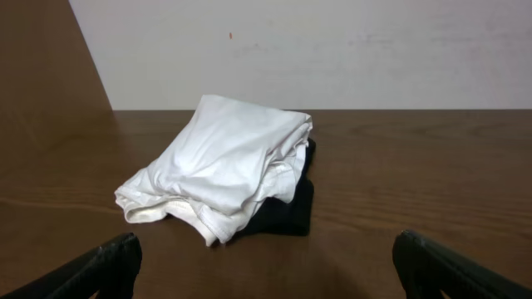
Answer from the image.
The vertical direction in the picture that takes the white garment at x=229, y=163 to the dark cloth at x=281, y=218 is down.
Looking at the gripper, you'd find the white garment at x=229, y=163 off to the left in this shot.
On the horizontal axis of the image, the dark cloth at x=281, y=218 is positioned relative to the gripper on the right.
